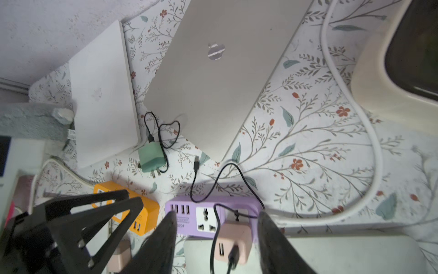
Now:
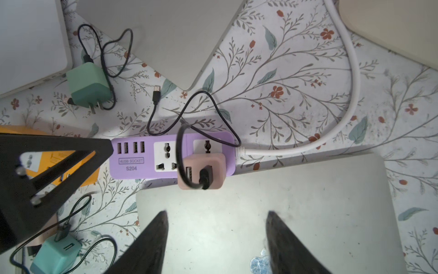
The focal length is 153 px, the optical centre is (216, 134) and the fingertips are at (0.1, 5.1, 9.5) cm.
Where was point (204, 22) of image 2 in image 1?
[231, 108]
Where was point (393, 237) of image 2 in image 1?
out of view
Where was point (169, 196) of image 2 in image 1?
[207, 249]
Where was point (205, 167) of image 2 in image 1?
[233, 247]
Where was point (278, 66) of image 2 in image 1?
[297, 141]
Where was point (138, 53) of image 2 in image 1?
[183, 133]
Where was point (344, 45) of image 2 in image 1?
[362, 121]
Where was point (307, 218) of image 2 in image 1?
out of view
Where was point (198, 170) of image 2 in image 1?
[228, 250]
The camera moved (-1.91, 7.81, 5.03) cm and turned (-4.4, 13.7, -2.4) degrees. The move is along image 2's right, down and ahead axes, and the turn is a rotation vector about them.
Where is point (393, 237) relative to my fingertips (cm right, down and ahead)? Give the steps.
Same point in image 1: out of view, so can't triangulate
Estimated depth ≈ 16.8 cm
Right of the camera ≈ 19.4 cm
Down from the camera ≈ 10.5 cm
Offset = (right, down, depth) - fingertips = (19.4, 10.5, 16.8) - (0.1, 5.1, 9.5) = (19.3, 5.4, 7.3) cm
Between the fingers? no
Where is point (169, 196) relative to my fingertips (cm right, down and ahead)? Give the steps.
Same point in image 1: (207, 249)
Lens distortion: small, but non-square pixels can throw off triangulation
Estimated depth ≈ 20.3 cm
Right of the camera ≈ -6.3 cm
Down from the camera ≈ 7.6 cm
Offset = (right, down, depth) - fingertips = (-6.3, 7.6, 20.3) - (0.1, 5.1, 9.5) = (-6.4, 2.5, 10.8) cm
Between the fingers? no
